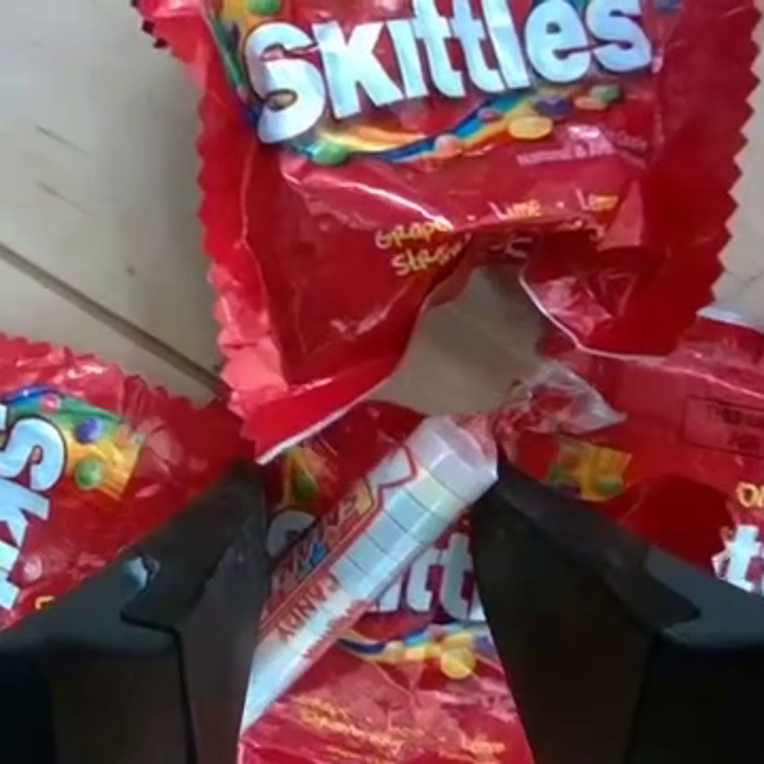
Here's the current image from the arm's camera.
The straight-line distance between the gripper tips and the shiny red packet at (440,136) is 5.4 centimetres.
